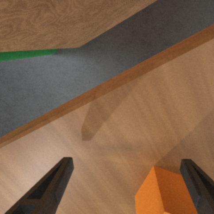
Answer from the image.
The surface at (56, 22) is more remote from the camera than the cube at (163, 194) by 23.3 centimeters.
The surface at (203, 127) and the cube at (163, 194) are 4.2 centimeters apart.
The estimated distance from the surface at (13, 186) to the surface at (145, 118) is 10.3 centimeters.
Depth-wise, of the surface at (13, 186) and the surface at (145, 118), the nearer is the surface at (145, 118).
